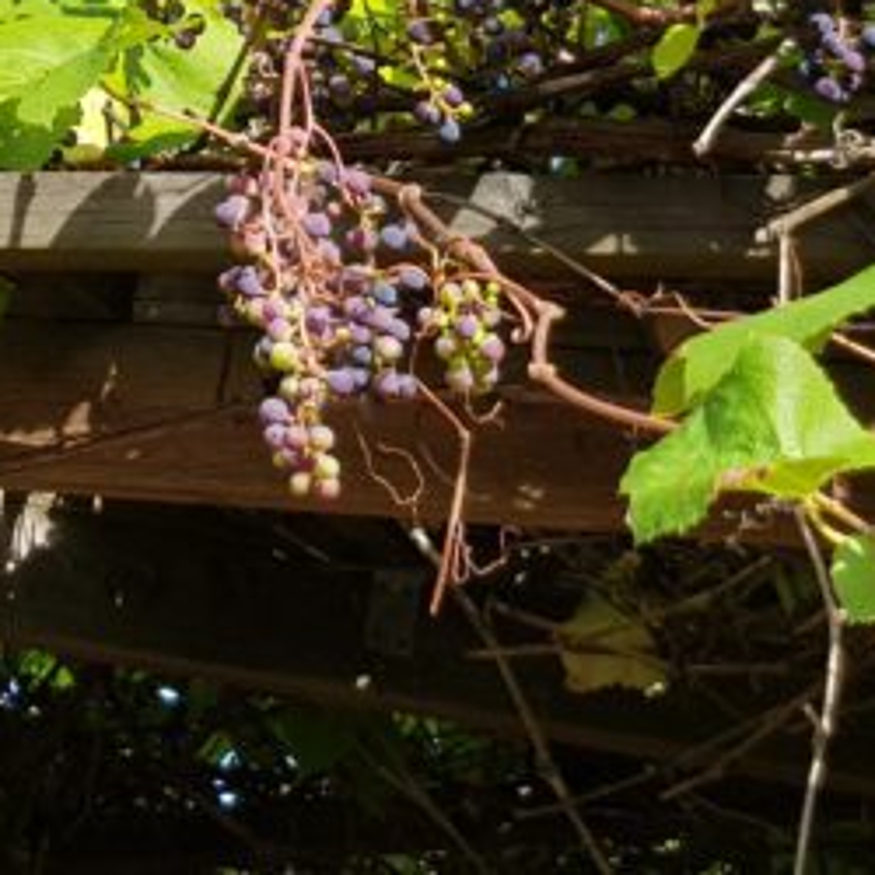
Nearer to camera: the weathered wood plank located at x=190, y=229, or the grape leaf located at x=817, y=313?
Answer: the grape leaf
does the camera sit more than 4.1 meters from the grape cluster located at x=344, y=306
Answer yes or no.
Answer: no
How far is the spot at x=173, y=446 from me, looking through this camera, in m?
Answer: ~2.02 meters
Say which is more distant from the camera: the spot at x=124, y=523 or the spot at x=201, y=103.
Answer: the spot at x=124, y=523
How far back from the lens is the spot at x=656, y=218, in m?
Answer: ~1.80 meters
